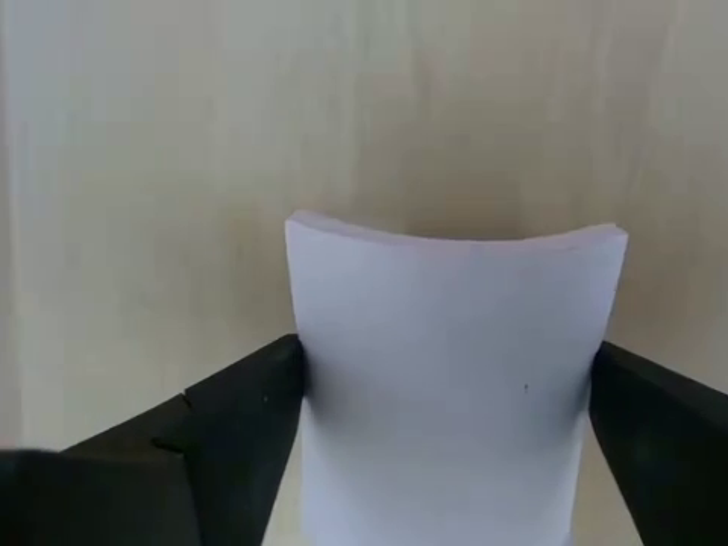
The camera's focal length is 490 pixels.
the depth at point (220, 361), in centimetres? around 12.5 cm
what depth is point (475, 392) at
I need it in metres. around 0.086 m
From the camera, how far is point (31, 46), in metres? around 0.111 m
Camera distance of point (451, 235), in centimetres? around 11.1 cm
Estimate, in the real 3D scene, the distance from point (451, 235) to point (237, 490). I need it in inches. around 2.6 in
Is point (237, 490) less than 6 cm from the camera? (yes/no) no
